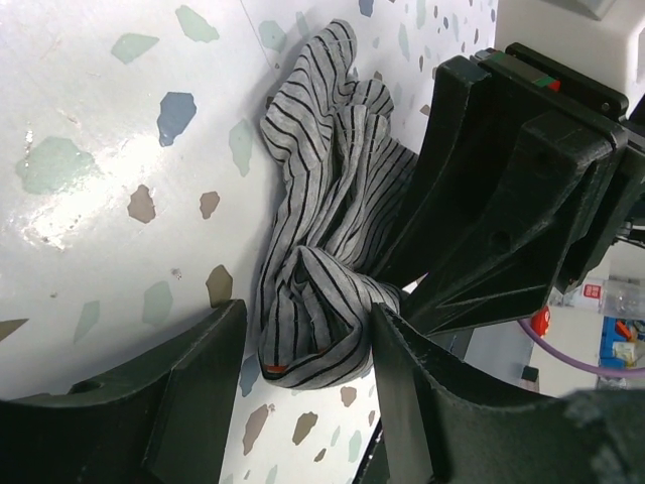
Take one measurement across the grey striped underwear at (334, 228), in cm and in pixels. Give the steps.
Actual size ≈ 15.4 cm
Opposite edges: (329, 385), (342, 21)
Size in pixels = √((342 − 329)² + (385 − 21)²) = 364 px
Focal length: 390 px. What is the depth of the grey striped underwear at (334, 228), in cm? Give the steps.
Depth = focal length × actual size / size in pixels = 390 × 15.4 / 364 = 16.5 cm
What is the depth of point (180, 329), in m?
0.133
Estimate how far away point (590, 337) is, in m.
2.209
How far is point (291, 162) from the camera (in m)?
0.159
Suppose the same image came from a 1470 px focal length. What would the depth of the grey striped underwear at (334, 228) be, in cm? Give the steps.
Depth = focal length × actual size / size in pixels = 1470 × 15.4 / 364 = 62.2 cm
